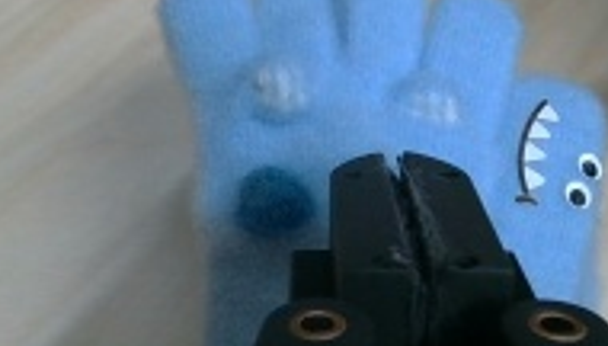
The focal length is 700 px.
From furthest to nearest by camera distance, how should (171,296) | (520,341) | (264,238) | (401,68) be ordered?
(171,296)
(401,68)
(264,238)
(520,341)

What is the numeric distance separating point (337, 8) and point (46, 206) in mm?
84

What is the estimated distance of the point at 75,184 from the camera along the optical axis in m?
0.168

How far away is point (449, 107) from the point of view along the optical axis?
4.77 inches

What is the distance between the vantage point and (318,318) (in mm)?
71

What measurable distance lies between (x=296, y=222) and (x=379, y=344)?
33 millimetres

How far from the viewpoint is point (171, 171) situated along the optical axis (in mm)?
174

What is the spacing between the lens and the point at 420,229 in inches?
3.34

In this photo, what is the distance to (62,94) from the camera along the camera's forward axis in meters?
0.178

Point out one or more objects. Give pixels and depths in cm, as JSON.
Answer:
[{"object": "blue glove", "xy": [382, 107], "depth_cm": 11.9}]

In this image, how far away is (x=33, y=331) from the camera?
151 millimetres

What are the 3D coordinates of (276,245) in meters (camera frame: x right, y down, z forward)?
(-0.004, 0.011, 0.104)

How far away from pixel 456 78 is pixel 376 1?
0.069 feet

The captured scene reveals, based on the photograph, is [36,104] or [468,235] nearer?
[468,235]

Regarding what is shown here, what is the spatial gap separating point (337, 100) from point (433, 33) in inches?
1.08

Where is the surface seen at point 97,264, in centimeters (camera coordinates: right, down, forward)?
(-4.7, 2.1, 16.0)

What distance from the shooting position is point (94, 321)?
154 millimetres

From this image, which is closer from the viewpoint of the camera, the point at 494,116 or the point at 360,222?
the point at 360,222
